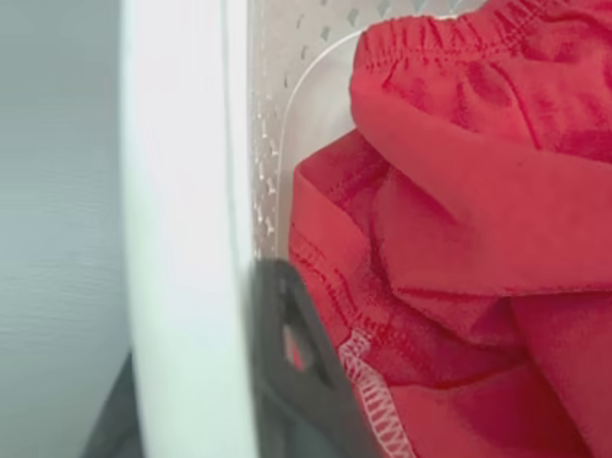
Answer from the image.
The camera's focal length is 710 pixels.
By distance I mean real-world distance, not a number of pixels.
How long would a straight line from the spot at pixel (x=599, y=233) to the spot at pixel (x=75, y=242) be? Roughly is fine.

around 10 inches

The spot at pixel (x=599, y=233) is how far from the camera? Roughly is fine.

around 6 inches

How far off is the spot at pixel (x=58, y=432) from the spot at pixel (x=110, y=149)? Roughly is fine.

around 6 inches

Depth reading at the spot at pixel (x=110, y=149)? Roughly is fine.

around 14 inches

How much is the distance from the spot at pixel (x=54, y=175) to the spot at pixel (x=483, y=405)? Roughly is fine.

around 10 inches

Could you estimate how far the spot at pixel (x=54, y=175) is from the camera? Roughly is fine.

around 14 inches

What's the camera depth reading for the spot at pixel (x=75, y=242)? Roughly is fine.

around 14 inches

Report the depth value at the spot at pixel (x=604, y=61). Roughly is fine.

around 7 inches

